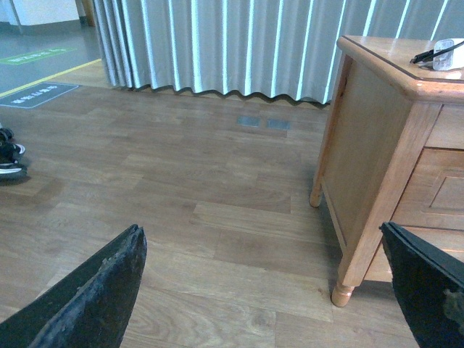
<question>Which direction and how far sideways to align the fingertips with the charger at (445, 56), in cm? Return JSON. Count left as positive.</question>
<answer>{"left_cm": -28.5}</answer>
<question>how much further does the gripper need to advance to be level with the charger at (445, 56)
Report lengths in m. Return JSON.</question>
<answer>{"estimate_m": 0.346}</answer>
